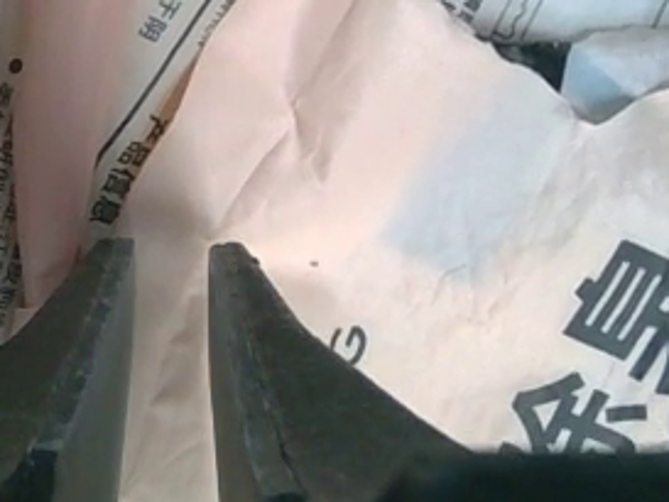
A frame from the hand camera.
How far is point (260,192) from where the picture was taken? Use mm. I'd say 160 millimetres.
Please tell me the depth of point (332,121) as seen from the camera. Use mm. Looks like 162 millimetres.
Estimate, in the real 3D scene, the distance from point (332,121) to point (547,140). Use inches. Somewhere around 1.6 inches.
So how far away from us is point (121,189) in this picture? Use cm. About 15.2 centimetres.
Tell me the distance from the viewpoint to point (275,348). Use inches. It's roughly 4.0 inches from the lens.
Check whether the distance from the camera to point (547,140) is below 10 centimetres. No
